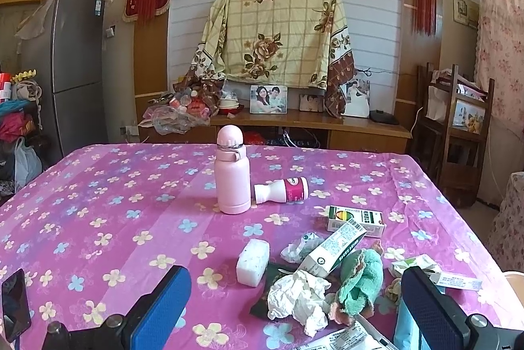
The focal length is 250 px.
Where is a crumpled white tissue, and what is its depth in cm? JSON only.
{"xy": [299, 299], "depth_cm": 27.6}
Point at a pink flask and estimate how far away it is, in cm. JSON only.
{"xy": [233, 170], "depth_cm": 43.4}
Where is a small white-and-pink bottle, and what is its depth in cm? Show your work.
Position in the image: (282, 190)
Endpoints: (252, 193), (308, 188)
Apparent size = sqrt((308 - 252)^2 + (193 - 188)^2) = 56 px
Physical size: about 11.4 cm
Depth = focal length * physical size / apparent size = 250 * 11.4 / 56 = 50.9 cm
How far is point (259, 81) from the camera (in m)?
1.55
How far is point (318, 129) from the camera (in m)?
1.55
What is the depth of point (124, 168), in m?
0.66
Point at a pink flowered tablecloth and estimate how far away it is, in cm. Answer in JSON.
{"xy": [93, 210], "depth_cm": 44.4}
